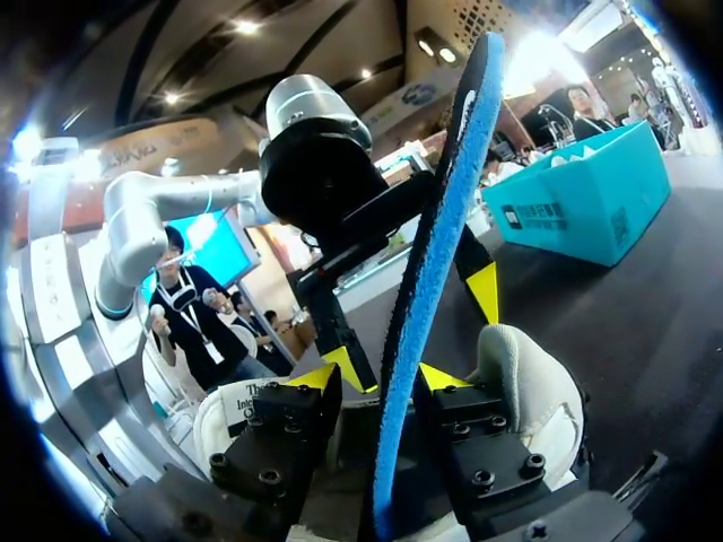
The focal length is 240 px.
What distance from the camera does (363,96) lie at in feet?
16.711

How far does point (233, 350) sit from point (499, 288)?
1210mm

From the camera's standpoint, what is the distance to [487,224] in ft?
4.002

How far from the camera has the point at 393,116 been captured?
17.905 ft

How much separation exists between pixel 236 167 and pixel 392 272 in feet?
15.403

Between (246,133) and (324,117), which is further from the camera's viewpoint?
(246,133)

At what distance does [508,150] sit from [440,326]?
6.625 metres

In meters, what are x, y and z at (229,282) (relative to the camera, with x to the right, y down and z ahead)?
(-0.939, 0.033, 1.301)

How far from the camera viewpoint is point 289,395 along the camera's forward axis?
0.079 meters

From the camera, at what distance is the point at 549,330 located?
0.205 metres

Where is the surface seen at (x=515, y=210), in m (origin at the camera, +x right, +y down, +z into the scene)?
(0.270, -0.132, 0.398)

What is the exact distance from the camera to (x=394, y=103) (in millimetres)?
5265

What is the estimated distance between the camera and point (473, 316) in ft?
1.105

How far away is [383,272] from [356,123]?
1.096 metres

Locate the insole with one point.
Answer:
(428, 272)

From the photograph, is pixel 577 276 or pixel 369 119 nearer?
pixel 577 276

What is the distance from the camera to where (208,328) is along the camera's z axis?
94.1cm

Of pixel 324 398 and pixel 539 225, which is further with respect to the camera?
pixel 539 225
